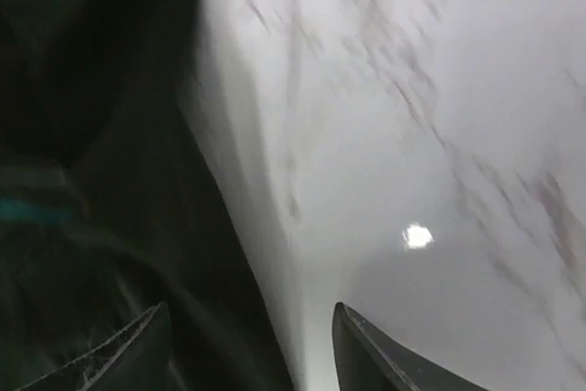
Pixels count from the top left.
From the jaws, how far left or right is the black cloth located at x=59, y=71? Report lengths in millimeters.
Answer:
Close to 85 mm left.
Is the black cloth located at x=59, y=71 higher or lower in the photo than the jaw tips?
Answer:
The black cloth located at x=59, y=71 is higher in the photo.
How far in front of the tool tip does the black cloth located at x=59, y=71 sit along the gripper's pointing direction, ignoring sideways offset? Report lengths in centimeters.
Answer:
About 12 cm.
